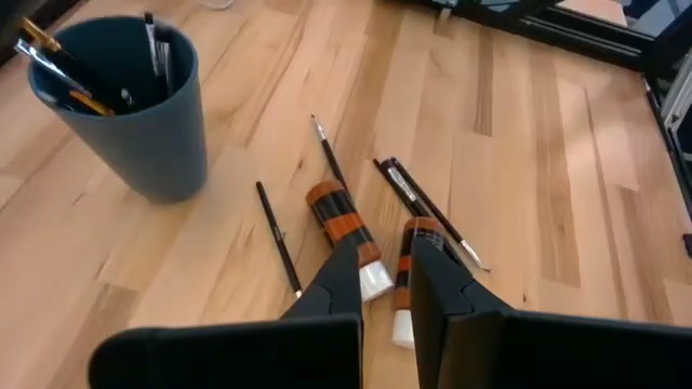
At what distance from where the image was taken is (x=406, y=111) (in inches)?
15.39

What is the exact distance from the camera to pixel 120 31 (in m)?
0.22

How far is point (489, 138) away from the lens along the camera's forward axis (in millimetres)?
392

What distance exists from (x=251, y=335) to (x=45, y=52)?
235 millimetres

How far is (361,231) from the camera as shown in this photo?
273 millimetres

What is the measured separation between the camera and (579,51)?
504 mm

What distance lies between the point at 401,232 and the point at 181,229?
0.19m

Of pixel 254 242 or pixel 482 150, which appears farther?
pixel 482 150

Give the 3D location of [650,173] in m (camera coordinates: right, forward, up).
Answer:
(0.356, 0.408, 0.029)

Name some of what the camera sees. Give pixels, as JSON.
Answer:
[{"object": "blue cup", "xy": [129, 108]}]

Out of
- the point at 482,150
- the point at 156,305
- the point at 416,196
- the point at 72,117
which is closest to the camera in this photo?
the point at 72,117

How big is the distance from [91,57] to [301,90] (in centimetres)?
19.8

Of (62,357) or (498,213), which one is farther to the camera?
(498,213)

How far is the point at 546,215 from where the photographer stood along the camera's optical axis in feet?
1.15

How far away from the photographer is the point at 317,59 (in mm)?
409

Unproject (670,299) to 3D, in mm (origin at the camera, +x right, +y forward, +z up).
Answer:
(304, 327, -96)

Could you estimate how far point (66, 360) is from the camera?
0.747 ft

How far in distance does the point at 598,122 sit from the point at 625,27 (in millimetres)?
204
